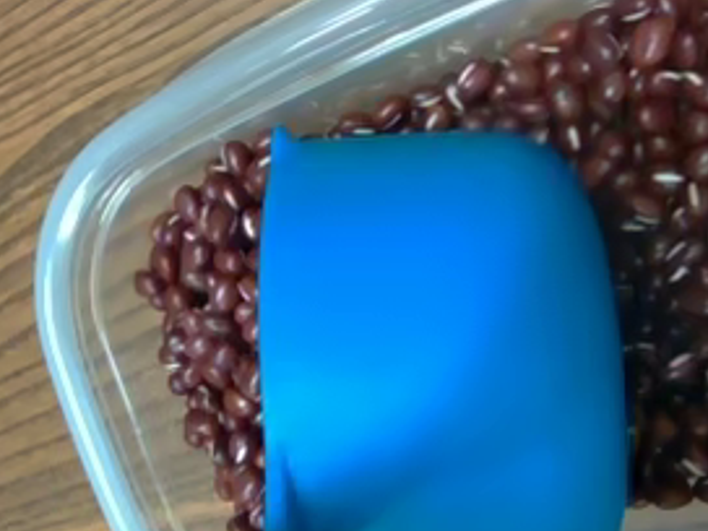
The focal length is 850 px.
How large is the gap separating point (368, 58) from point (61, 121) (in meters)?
0.129

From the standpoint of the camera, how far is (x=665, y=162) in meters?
0.149

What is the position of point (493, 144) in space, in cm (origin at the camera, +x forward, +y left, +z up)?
(13.9, -2.2, 1.9)

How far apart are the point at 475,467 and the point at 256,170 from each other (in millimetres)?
80

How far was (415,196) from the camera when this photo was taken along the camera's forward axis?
0.404ft

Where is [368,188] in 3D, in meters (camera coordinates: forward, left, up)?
(0.124, -0.002, 0.011)

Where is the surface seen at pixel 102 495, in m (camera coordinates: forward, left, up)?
(0.164, 0.051, -0.046)

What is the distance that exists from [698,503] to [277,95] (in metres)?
0.115

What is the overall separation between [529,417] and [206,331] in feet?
0.275

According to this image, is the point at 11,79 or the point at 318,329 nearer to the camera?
the point at 318,329

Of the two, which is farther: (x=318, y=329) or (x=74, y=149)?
(x=74, y=149)

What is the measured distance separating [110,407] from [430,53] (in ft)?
0.300

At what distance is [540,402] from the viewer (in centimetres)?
11.2

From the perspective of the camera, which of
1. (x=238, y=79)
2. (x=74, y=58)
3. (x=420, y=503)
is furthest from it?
(x=74, y=58)

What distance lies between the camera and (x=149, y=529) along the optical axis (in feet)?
0.542

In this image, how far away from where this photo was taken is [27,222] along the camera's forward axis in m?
0.250

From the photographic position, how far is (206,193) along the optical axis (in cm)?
16.9

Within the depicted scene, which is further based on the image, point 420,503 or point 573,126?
point 573,126

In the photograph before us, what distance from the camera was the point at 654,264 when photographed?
0.153 metres

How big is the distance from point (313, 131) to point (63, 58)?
0.356 ft

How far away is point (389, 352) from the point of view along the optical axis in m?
0.110

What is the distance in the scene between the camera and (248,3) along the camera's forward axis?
8.52 inches

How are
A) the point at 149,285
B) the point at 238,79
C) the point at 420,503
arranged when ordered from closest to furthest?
the point at 420,503 < the point at 238,79 < the point at 149,285
